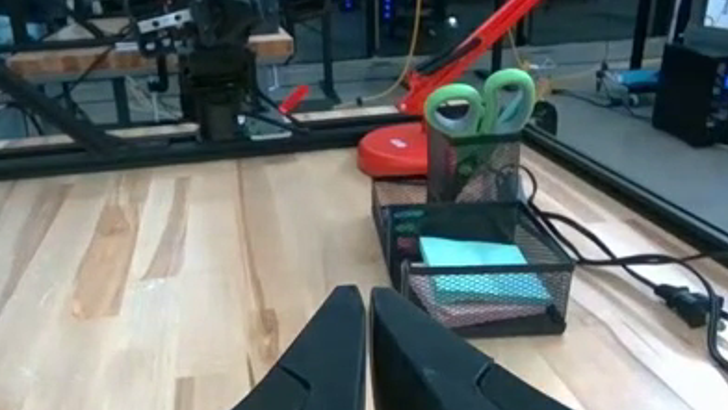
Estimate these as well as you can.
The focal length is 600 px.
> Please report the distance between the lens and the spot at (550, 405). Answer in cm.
6.7
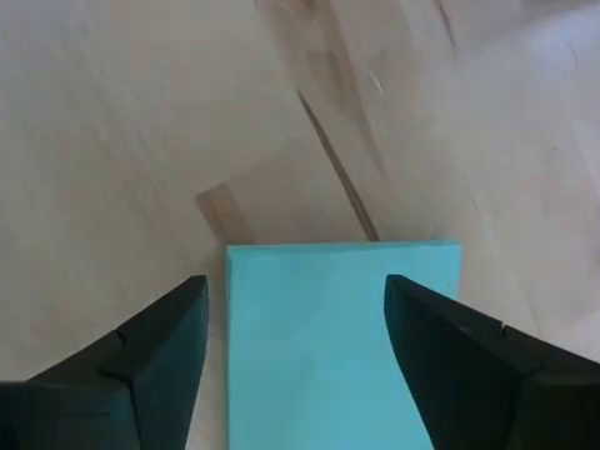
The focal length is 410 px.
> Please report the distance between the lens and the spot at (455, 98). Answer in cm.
14.2
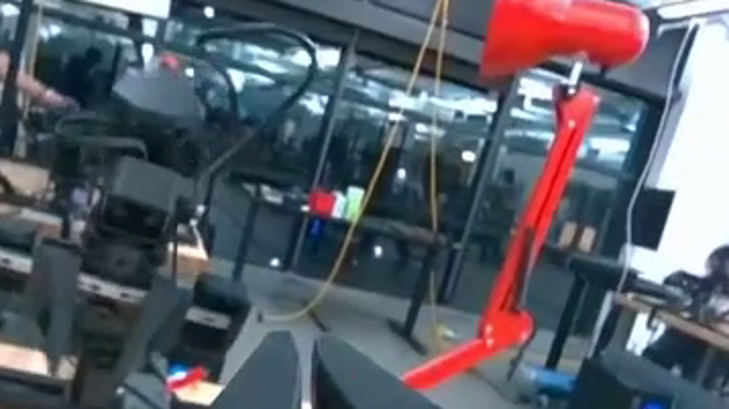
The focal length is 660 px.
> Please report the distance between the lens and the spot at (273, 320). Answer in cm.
409.1
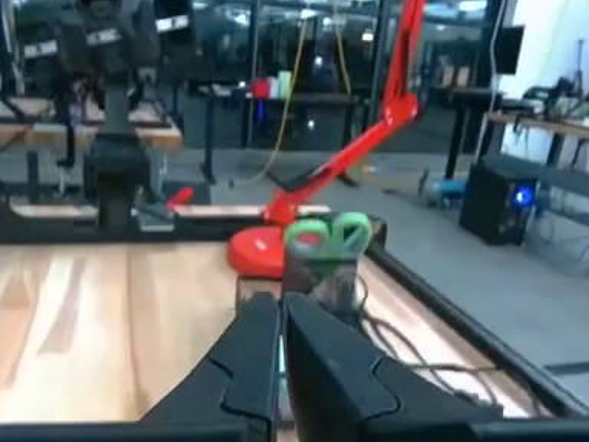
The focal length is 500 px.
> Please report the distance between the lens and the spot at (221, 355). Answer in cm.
7.4
